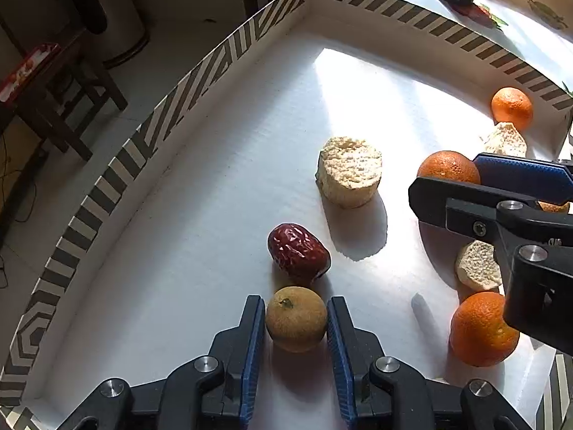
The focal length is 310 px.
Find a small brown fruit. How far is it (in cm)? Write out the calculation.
Location: (296, 312)
Opposite edges: (296, 286), (296, 352)
Apparent span = 352 − 286 = 66 px
Actual span ≈ 2.5 cm
Distance = focal length × actual span / apparent span = 310 × 2.5 / 66 = 11.7 cm
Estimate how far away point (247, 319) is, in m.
0.102
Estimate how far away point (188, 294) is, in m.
0.132
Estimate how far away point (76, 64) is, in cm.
106.0
